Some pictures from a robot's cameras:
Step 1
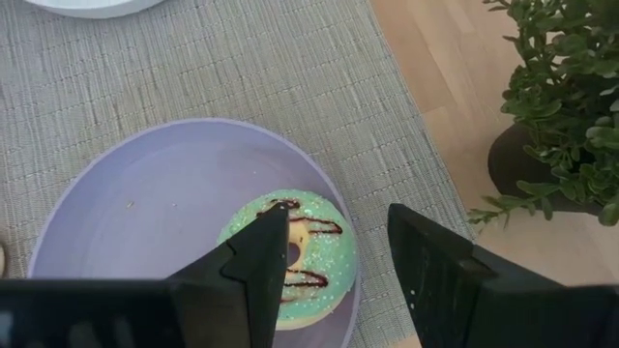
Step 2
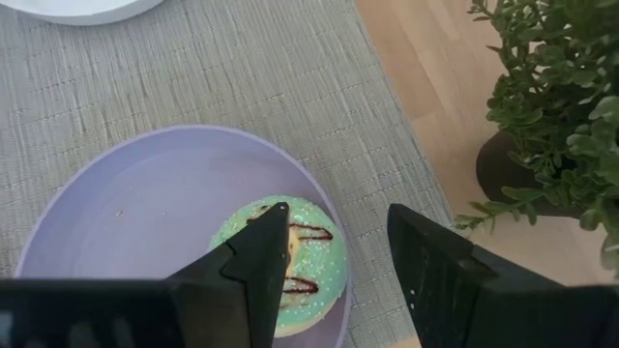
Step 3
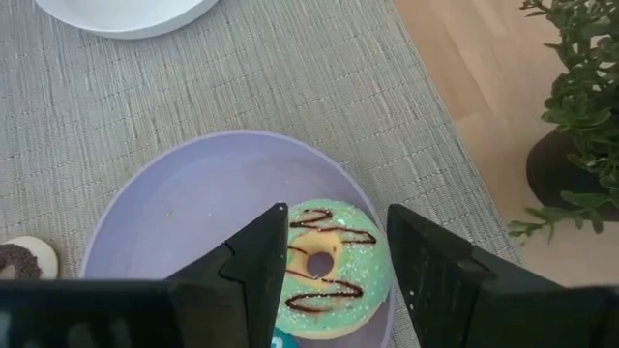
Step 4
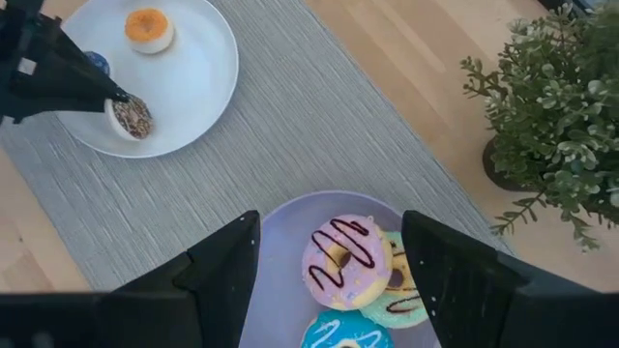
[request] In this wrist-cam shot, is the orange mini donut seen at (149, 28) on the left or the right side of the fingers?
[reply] left
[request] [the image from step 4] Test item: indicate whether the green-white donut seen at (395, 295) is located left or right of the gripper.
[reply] right
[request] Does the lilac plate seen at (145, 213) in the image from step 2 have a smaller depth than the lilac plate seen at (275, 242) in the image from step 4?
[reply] yes
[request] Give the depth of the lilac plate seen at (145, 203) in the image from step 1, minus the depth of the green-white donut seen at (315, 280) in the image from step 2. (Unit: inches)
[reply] 2.0 inches
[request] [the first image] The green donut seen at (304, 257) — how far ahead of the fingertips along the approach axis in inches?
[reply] approximately 2.1 inches
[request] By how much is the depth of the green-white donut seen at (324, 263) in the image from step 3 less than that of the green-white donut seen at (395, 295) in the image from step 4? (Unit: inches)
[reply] 2.8 inches
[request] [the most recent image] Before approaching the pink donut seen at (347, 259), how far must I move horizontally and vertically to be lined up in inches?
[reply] right: 0.9 inches, then down: 4.2 inches
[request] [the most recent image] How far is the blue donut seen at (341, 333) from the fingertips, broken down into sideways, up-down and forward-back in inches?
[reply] right: 0.7 inches, then down: 6.7 inches, then forward: 4.4 inches
